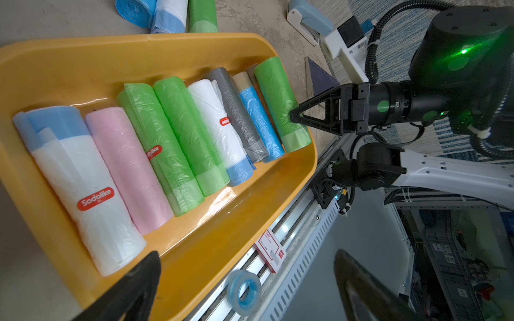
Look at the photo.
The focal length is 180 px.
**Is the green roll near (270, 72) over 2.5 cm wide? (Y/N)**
Y

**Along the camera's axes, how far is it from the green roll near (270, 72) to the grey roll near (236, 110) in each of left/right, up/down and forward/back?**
left: 5.3 cm, then down: 6.0 cm, then back: 1.2 cm

